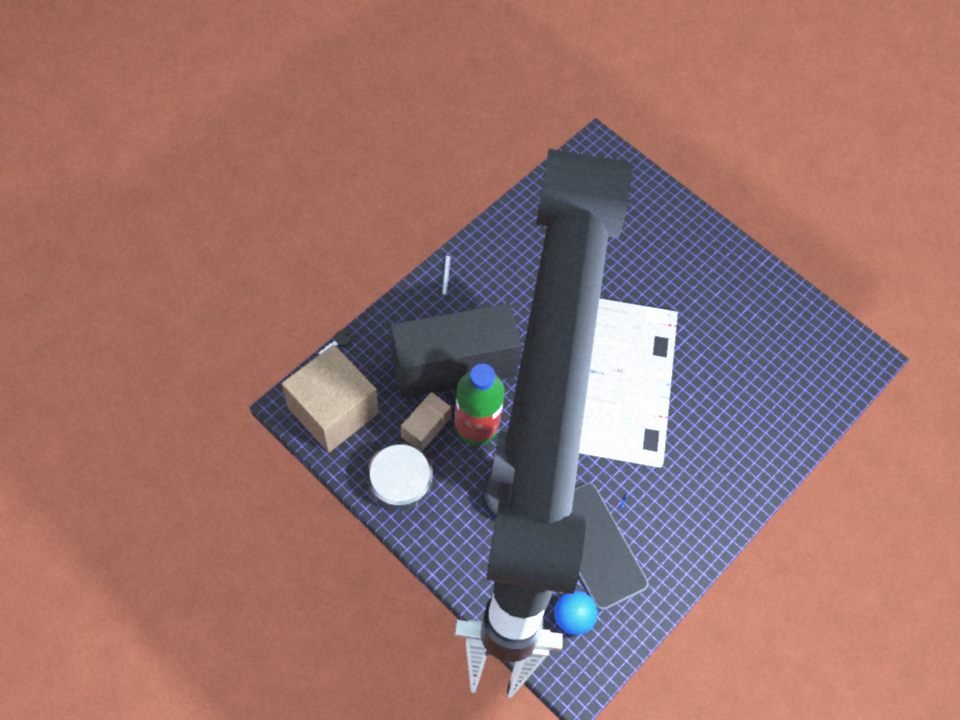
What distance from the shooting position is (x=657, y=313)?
1513 millimetres

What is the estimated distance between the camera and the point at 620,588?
1336mm

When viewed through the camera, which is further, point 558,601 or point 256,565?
point 256,565

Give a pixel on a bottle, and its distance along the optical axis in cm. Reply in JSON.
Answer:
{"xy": [478, 405], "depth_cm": 131.6}

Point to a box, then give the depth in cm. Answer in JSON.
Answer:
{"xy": [426, 421], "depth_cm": 138.9}

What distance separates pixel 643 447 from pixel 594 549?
15.9 centimetres

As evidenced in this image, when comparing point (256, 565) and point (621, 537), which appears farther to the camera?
point (256, 565)

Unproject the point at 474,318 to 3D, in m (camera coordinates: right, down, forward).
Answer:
(-0.007, -0.055, 1.398)

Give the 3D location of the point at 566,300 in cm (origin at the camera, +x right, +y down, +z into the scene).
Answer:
(6.6, -4.5, 79.9)

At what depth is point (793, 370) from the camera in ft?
4.911

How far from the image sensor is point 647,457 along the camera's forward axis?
1.413m

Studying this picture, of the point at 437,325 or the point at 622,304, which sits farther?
the point at 622,304

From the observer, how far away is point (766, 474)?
4.672 feet

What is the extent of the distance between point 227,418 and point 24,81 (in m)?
1.087

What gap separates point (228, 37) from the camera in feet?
9.002

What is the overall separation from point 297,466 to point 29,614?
23.27 inches

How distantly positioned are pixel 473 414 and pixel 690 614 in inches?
40.04

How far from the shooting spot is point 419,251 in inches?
97.78

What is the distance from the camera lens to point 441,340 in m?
1.380
